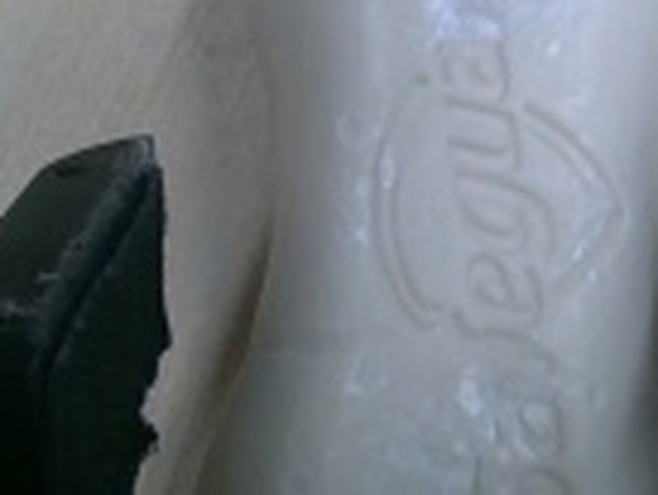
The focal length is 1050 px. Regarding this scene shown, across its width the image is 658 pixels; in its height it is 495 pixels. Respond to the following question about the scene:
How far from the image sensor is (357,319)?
95mm

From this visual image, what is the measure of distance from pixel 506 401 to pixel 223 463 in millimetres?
27

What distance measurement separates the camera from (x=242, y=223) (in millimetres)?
128

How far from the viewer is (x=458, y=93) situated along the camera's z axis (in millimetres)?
96

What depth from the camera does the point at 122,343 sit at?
0.09 meters

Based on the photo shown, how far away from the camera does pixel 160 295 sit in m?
0.10

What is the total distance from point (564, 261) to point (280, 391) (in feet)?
0.09

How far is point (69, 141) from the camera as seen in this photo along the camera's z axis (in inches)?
5.13

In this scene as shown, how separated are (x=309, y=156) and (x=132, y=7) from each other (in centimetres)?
4.5

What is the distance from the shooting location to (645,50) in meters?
0.10

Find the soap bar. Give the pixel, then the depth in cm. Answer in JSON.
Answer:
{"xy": [482, 271], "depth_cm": 9.4}

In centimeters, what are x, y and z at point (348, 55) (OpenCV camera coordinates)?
(0.2, -1.8, 9.8)

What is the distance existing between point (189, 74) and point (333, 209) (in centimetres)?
4.2

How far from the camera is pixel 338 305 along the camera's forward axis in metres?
0.10

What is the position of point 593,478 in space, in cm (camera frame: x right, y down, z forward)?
(2.3, 2.0, 9.3)
